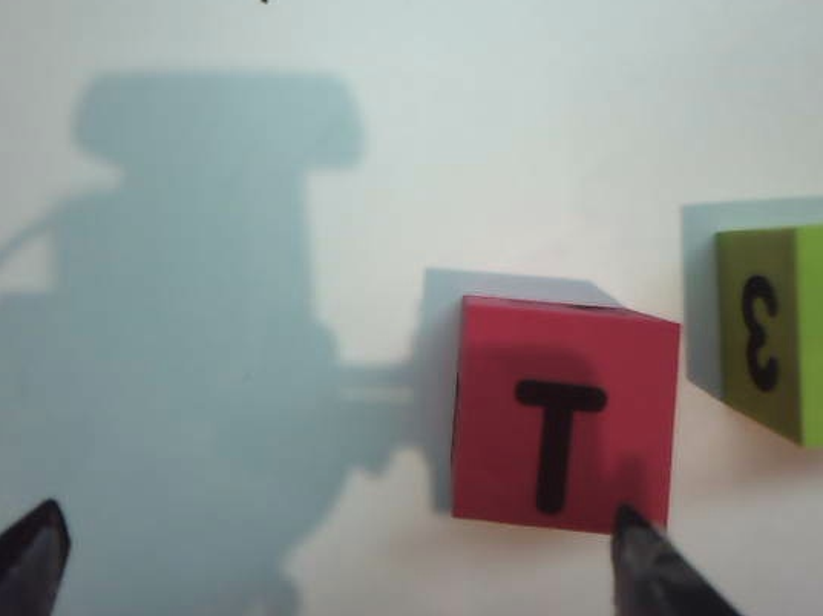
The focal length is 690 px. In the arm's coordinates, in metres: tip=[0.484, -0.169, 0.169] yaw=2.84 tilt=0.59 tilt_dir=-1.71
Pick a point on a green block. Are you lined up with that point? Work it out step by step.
Green block: at (802, 334)
Going straight down, the gripper lands at: (412, 405)
Offset right in the picture ≈ 0.092 m
Offset up in the picture ≈ 0.027 m
Picture right, in the arm's axes = (cos(yaw), sin(yaw)) = (cos(2.84), sin(2.84)) = (-0.955, 0.297)
Picture up, in the arm's axes = (-sin(yaw), cos(yaw)) = (-0.297, -0.955)
Move = offset right × picture right + offset up × picture up = 0.092 × (-0.955, 0.297) + 0.027 × (-0.297, -0.955) = (-0.096, 0.002) m
Target = tip + move = (0.484, -0.169) + (-0.096, 0.002) = (0.388, -0.167) m
Distance to move = √((-0.096)² + 0.002²) = 0.096 m
Lined up (within 0.02 m)? 0.096 ≥ 0.02, so no
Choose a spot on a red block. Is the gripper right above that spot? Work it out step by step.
Red block: at (566, 420)
Going straight down, the gripper lands at: (412, 405)
Offset right in the picture ≈ 0.040 m
Offset up in the picture ≈ 0.005 m (measured in the arm's xy plane; from this camera angle, the point appears below the landing spot)
Picture right, in the arm's axes = (cos(yaw), sin(yaw)) = (cos(2.84), sin(2.84)) = (-0.955, 0.297)
Picture up, in the arm's axes = (-sin(yaw), cos(yaw)) = (-0.297, -0.955)
Move = offset right × picture right + offset up × picture up = 0.040 × (-0.955, 0.297) + 0.005 × (-0.297, -0.955) = (-0.040, 0.007) m
Target = tip + move = (0.484, -0.169) + (-0.040, 0.007) = (0.444, -0.162) m
Distance to move = √((-0.040)² + 0.007²) = 0.041 m
Lined up (within 0.02 m)? 0.041 ≥ 0.02, so no
